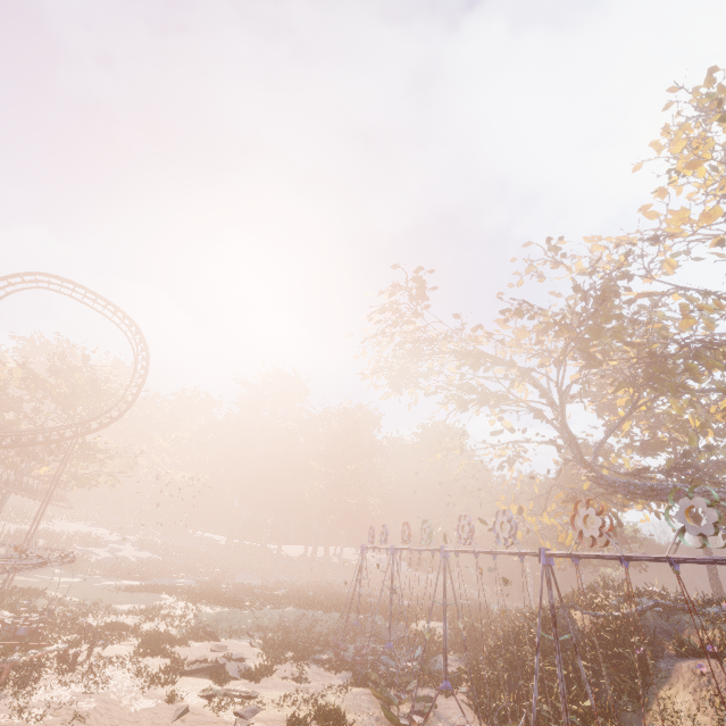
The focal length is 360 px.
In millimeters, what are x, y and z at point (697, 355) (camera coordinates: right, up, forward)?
(15433, 324, 16744)

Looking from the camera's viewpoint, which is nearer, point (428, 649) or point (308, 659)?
point (308, 659)

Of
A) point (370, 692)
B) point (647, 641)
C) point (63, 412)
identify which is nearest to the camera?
point (647, 641)

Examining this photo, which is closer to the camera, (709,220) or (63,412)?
(709,220)

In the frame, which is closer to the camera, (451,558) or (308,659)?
(308,659)

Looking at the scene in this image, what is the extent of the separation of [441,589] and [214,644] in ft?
152

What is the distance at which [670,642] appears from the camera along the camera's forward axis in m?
15.3

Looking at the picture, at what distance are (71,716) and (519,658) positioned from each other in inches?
717

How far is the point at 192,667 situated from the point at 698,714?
20.0 m

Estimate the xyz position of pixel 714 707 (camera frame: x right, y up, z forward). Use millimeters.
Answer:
(11508, -11304, 11866)

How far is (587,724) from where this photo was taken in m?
13.3

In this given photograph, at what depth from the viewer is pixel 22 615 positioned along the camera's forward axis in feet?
64.4

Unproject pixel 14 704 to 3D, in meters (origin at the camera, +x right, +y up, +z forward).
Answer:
(-11.20, -11.02, 11.70)

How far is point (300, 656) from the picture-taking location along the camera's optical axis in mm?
20179

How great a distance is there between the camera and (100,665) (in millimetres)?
15780

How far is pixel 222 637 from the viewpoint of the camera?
23676 mm

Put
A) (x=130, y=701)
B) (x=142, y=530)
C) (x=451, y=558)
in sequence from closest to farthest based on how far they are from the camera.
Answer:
(x=130, y=701)
(x=451, y=558)
(x=142, y=530)

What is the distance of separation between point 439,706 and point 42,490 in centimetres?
4409

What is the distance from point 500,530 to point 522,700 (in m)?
10.3

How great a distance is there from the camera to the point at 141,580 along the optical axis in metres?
38.2

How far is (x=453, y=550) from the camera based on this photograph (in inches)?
573

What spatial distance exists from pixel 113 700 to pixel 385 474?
6958 cm

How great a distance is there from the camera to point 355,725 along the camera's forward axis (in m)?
13.5
